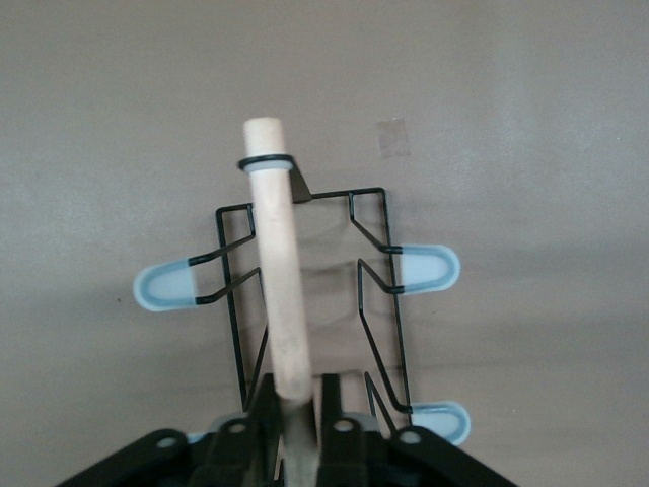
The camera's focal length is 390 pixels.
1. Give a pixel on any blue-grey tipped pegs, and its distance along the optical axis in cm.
(x=426, y=268), 16.5 cm
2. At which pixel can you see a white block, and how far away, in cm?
not in view
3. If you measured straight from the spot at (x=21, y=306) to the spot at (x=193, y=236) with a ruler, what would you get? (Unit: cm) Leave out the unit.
15.3
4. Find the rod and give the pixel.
(x=279, y=264)
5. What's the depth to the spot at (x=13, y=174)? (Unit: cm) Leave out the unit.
31.1
